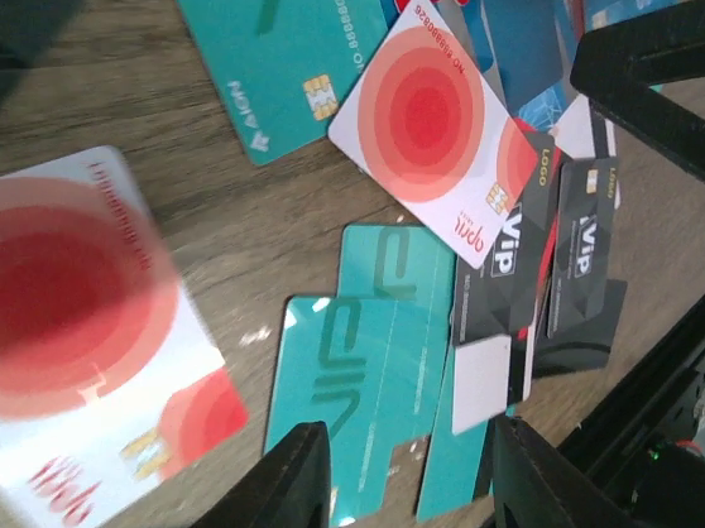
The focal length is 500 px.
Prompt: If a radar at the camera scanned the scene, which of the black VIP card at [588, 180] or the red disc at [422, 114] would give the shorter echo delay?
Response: The red disc.

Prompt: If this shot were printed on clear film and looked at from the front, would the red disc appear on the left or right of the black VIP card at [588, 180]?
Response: Left.

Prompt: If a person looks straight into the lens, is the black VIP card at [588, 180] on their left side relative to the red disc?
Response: Yes.

